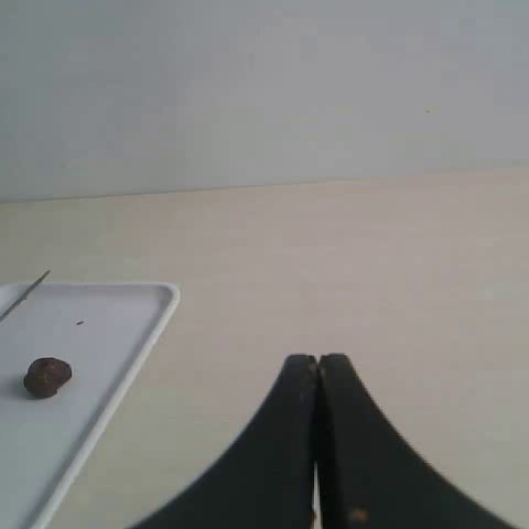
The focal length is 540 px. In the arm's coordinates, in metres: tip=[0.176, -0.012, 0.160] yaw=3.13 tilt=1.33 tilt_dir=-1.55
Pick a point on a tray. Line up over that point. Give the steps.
Tray: pixel (29, 452)
Where the gripper would land: below the picture
Error right in the picture ≈ -0.207 m
Error up in the picture ≈ 0.137 m
Picture right, in the arm's axes = (cos(yaw), sin(yaw)) = (cos(3.13), sin(3.13)) = (-1.000, 0.012)
Picture up, in the arm's axes = (-sin(yaw), cos(yaw)) = (-0.012, -1.000)
Move = error right * picture right + error up * picture up = -0.207 * (-1.000, 0.012) + 0.137 * (-0.012, -1.000) = (0.205, -0.139) m
Goal = tip + move = (0.176, -0.012) + (0.205, -0.139) = (0.381, -0.151) m
Distance to move = sqrt(0.205^2 + (-0.139)^2) = 0.248 m
Lined up already (within 0.02 m)? 0.248 >= 0.02, so no
